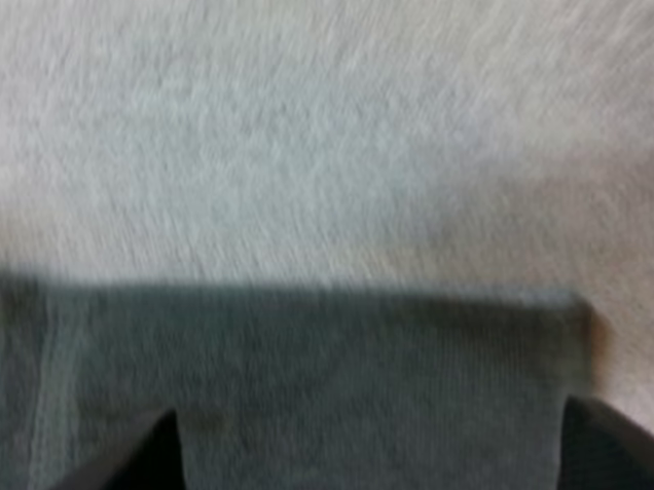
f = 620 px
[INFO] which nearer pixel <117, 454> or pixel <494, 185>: Pixel <117, 454>
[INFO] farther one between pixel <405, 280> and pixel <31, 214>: Pixel <31, 214>
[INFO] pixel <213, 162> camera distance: 274 mm
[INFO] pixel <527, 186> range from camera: 224 mm
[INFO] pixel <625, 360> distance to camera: 209 mm
